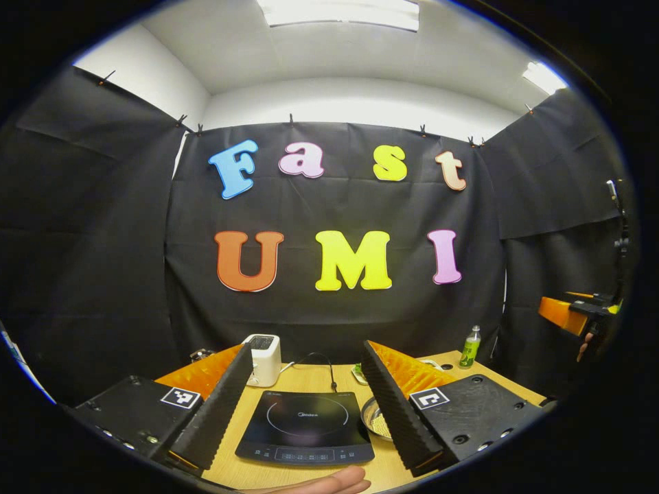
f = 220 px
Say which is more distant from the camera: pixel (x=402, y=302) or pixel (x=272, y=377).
Pixel (x=402, y=302) sits farther back.
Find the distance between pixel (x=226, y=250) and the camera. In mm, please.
Its depth is about 879 mm.
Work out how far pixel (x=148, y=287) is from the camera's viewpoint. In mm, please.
Roughly 676 mm from the viewpoint.
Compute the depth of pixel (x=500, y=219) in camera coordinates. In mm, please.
I'd say 955 mm.
